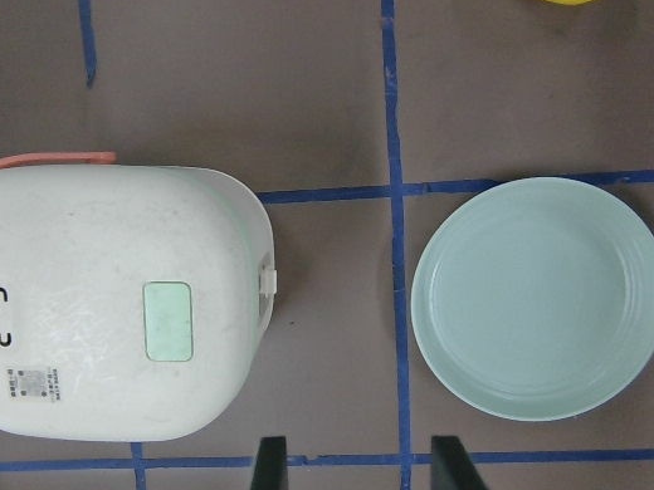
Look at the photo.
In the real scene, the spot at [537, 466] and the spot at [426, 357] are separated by 15 centimeters, point to point.
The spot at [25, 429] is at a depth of 33 centimeters.
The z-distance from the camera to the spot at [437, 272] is 48 centimeters.
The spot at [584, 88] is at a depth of 46 centimeters.
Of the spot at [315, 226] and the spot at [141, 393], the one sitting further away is the spot at [315, 226].
